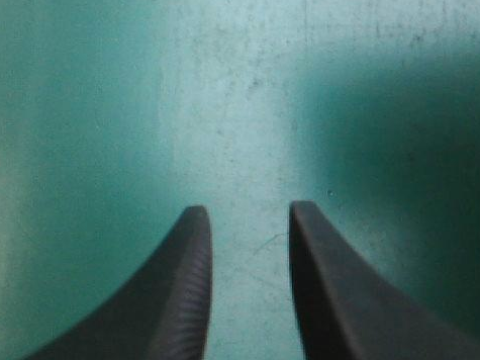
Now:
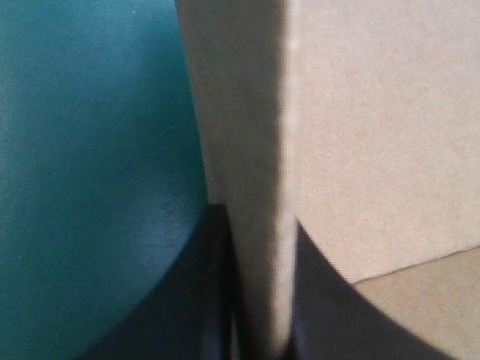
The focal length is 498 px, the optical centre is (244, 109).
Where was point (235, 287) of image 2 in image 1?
on the gripper
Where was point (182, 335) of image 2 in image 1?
on the gripper
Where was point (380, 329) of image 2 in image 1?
on the gripper
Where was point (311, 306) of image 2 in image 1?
on the gripper
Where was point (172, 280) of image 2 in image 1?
on the gripper
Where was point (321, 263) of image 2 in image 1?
on the gripper
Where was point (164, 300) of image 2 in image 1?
on the gripper
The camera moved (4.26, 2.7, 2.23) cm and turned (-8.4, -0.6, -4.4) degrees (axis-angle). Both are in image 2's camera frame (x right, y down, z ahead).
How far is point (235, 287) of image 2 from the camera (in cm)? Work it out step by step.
Match in image 1: it moves with the camera, so can't triangulate
Depth ≈ 10.1 cm
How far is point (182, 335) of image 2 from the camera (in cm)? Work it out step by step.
Match in image 1: it moves with the camera, so can't triangulate
Depth ≈ 6.8 cm
